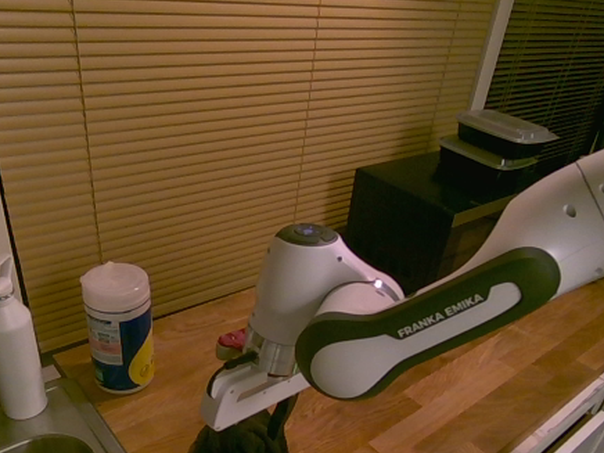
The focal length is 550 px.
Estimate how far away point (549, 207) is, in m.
0.493
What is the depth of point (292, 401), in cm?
79.4
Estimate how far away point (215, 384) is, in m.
0.653
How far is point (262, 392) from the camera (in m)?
0.708
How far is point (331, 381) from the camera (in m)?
0.548
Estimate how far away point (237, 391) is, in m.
0.665
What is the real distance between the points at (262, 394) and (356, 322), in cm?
22.2
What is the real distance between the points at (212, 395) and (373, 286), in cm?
23.3
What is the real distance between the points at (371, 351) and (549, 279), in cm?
16.7
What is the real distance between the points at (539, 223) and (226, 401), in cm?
38.5
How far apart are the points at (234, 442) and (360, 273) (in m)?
0.293
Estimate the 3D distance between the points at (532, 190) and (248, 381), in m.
0.371
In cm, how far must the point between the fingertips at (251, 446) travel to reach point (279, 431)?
4.6
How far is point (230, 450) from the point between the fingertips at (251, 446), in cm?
6.1
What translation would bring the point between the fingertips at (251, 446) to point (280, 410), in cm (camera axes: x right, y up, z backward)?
4.2, 5.4, 0.5
